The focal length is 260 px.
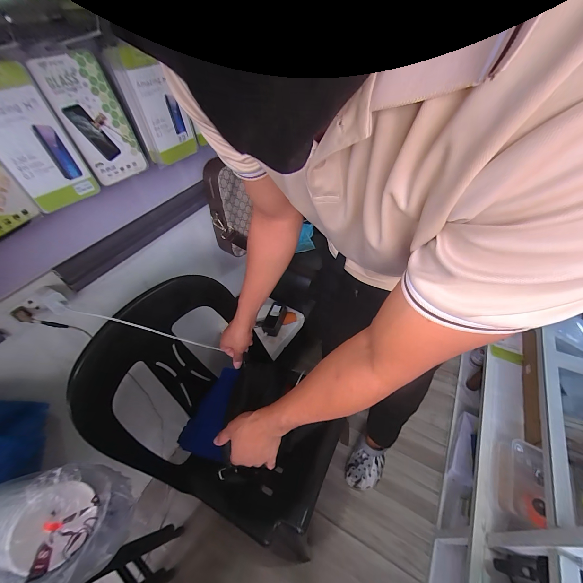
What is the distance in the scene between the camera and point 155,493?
899 mm

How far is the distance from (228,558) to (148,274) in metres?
0.892

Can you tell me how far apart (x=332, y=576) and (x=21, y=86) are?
1264mm

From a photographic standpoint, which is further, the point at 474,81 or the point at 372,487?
the point at 372,487

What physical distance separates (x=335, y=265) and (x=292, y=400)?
0.325 m

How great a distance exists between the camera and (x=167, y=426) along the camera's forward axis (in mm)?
828

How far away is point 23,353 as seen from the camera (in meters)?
0.482

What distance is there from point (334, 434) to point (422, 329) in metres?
0.539

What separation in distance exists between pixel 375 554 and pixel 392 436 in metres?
0.334

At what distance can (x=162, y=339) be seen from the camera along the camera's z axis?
60.3 cm

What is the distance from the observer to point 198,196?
2.361 feet

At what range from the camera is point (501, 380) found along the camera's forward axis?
781mm

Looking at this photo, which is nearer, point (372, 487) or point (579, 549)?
point (579, 549)

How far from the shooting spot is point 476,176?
0.129 m

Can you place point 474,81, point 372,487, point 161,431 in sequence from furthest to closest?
point 372,487 > point 161,431 > point 474,81

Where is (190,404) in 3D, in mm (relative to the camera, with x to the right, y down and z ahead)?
(-267, 301, 704)

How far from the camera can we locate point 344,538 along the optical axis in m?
0.832

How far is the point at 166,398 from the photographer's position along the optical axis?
82.2 cm

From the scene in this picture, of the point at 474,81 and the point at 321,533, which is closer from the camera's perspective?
the point at 474,81

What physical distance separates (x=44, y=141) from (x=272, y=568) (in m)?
1.156

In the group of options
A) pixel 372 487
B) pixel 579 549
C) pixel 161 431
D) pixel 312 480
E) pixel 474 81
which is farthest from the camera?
pixel 372 487

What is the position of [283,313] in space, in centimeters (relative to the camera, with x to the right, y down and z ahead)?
(-3.0, 8.6, 102.0)

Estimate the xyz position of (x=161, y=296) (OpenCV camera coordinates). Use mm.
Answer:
(-288, 12, 589)
